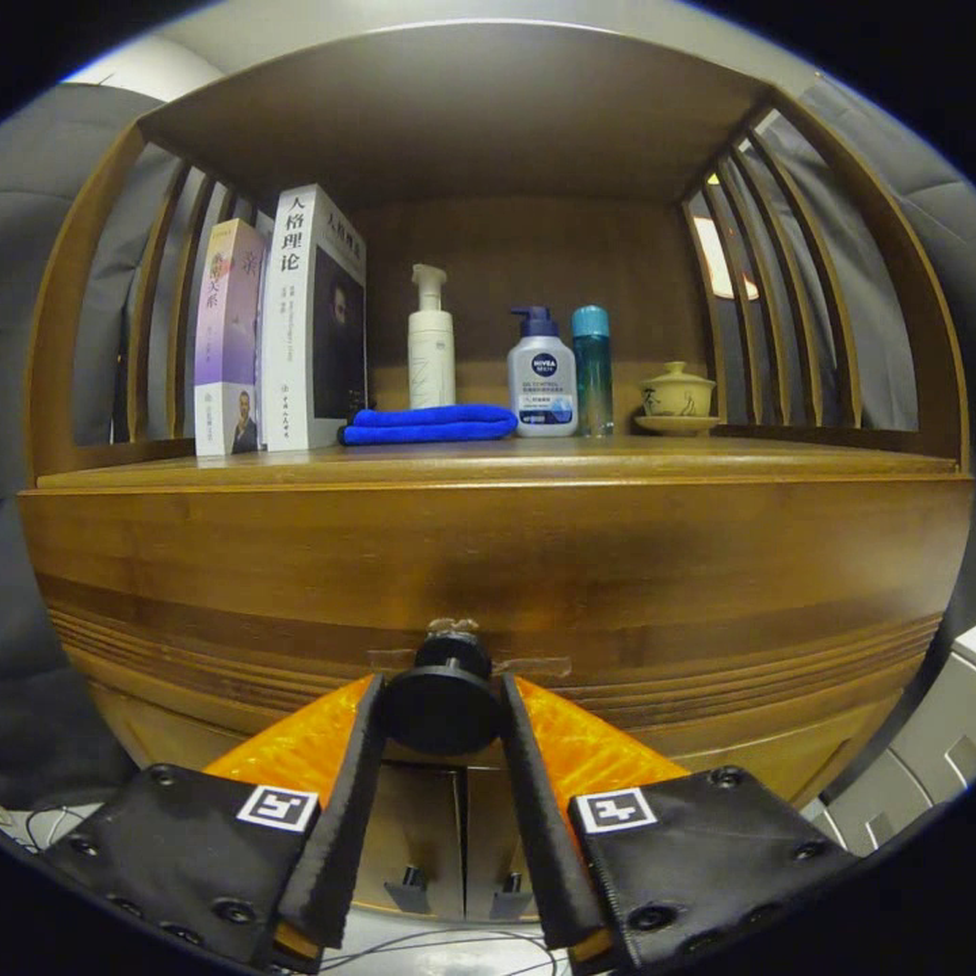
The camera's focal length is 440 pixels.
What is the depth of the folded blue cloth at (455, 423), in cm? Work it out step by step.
Real size ≈ 13.5 cm
Edge pixels: (343, 429), (517, 420)
Apparent size = √((517 - 343)² + (429 - 420)²) = 174 px
Depth = focal length · real size / apparent size = 440 · 13.5 / 174 = 34.1 cm
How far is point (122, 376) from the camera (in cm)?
61.0
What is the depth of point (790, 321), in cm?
28.1
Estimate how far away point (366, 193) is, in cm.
41.1
